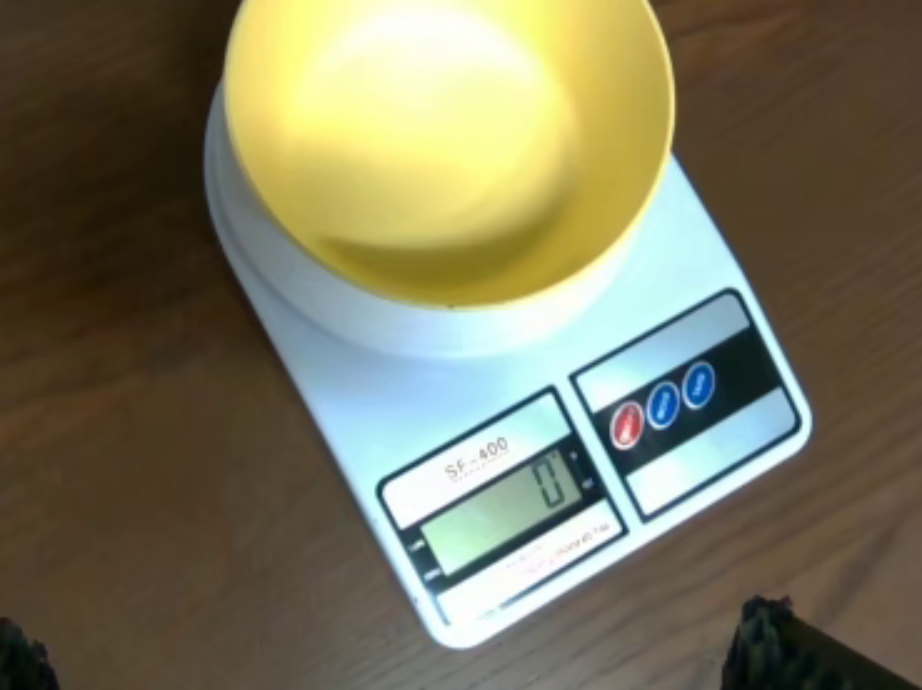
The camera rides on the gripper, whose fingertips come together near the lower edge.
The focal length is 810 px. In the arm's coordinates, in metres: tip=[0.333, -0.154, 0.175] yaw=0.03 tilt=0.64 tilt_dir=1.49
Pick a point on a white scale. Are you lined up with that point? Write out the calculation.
White scale: pixel (528, 453)
Going straight down, the gripper lands at: (337, 574)
Offset right in the image ≈ 0.060 m
Offset up in the image ≈ 0.039 m
Image right, in the arm's axes = (cos(yaw), sin(yaw)) = (cos(0.03), sin(0.03)) = (1.000, 0.030)
Image up, in the arm's axes = (-sin(yaw), cos(yaw)) = (-0.030, 1.000)
Move = offset right * image right + offset up * image up = 0.060 * (1.000, 0.030) + 0.039 * (-0.030, 1.000) = (0.059, 0.041) m
Target = tip + move = (0.333, -0.154) + (0.059, 0.041) = (0.392, -0.113) m
Distance to move = sqrt(0.059^2 + 0.041^2) = 0.072 m
Lined up (within 0.02 m)? 0.072 >= 0.02, so no
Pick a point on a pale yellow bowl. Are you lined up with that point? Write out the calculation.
Pale yellow bowl: pixel (451, 103)
Going straight down, the gripper lands at: (337, 574)
Offset right in the image ≈ 0.030 m
Offset up in the image ≈ 0.146 m
Image right, in the arm's axes = (cos(yaw), sin(yaw)) = (cos(0.03), sin(0.03)) = (1.000, 0.030)
Image up, in the arm's axes = (-sin(yaw), cos(yaw)) = (-0.030, 1.000)
Move = offset right * image right + offset up * image up = 0.030 * (1.000, 0.030) + 0.146 * (-0.030, 1.000) = (0.026, 0.147) m
Target = tip + move = (0.333, -0.154) + (0.026, 0.147) = (0.359, -0.007) m
Distance to move = sqrt(0.026^2 + 0.147^2) = 0.149 m
Lined up (within 0.02 m)? 0.149 >= 0.02, so no
